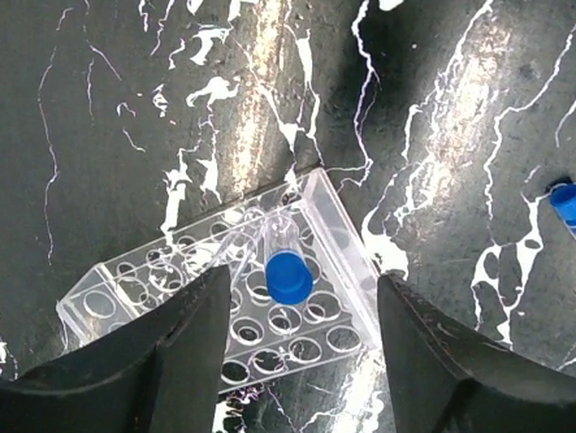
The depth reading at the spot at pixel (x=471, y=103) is 7.6 inches.
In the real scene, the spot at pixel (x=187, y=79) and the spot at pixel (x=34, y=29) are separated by 2.6 inches, point to point.
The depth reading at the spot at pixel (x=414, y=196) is 8.5 inches.
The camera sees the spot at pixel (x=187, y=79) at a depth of 8.2 inches.
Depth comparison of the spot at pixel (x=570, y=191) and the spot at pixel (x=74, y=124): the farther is the spot at pixel (x=74, y=124).
